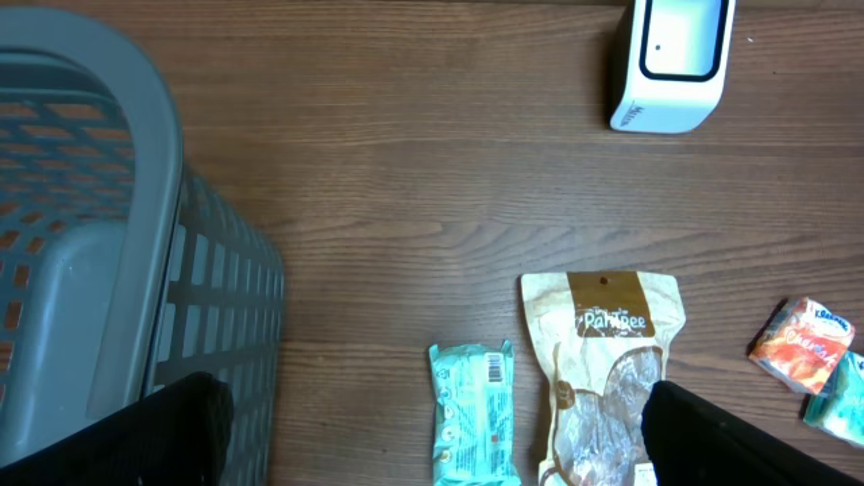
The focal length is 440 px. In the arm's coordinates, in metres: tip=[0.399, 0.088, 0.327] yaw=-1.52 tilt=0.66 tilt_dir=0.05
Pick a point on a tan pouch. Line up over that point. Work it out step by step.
Tan pouch: at (604, 316)
Where the gripper would land: (433, 350)
Gap right in the image ~ 0.152 m
Gap up in the image ~ 0.030 m
Image right, in the arm's axes = (cos(yaw), sin(yaw)) = (cos(-1.52), sin(-1.52)) = (0.051, -0.999)
Image up, in the arm's axes = (-sin(yaw), cos(yaw)) = (0.999, 0.051)
Move = gap right * image right + gap up * image up = 0.152 * (0.051, -0.999) + 0.030 * (0.999, 0.051) = (0.038, -0.150) m
Target = tip + move = (0.399, 0.088) + (0.038, -0.150) = (0.437, -0.062) m
Distance to move = sqrt(0.038**2 + (-0.150)**2) = 0.155 m
Lined up before the move (within 0.02 m)? 0.155 >= 0.02, so no
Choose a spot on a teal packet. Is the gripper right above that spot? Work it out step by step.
Teal packet: at (473, 369)
Where the gripper would land: (433, 350)
Gap right in the image ~ 0.036 m
Gap up in the image ~ -0.017 m
Image right, in the arm's axes = (cos(yaw), sin(yaw)) = (cos(-1.52), sin(-1.52)) = (0.051, -0.999)
Image up, in the arm's axes = (-sin(yaw), cos(yaw)) = (0.999, 0.051)
Move = gap right * image right + gap up * image up = 0.036 * (0.051, -0.999) + (-0.017) * (0.999, 0.051) = (-0.015, -0.037) m
Target = tip + move = (0.399, 0.088) + (-0.015, -0.037) = (0.384, 0.051) m
Distance to move = sqrt((-0.015)**2 + (-0.037)**2) = 0.040 m
Lined up (within 0.02 m)? 0.040 >= 0.02, so no
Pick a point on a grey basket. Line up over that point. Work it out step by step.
Grey basket: at (142, 278)
Where the gripper would land: (433, 350)
Gap right in the image ~ -0.088 m
Gap up in the image ~ 0.029 m
Image right, in the arm's axes = (cos(yaw), sin(yaw)) = (cos(-1.52), sin(-1.52)) = (0.051, -0.999)
Image up, in the arm's axes = (-sin(yaw), cos(yaw)) = (0.999, 0.051)
Move = gap right * image right + gap up * image up = -0.088 * (0.051, -0.999) + 0.029 * (0.999, 0.051) = (0.024, 0.089) m
Target = tip + move = (0.399, 0.088) + (0.024, 0.089) = (0.423, 0.177) m
Distance to move = sqrt(0.024**2 + 0.089**2) = 0.092 m
Lined up before the move (within 0.02 m)? 0.092 >= 0.02, so no
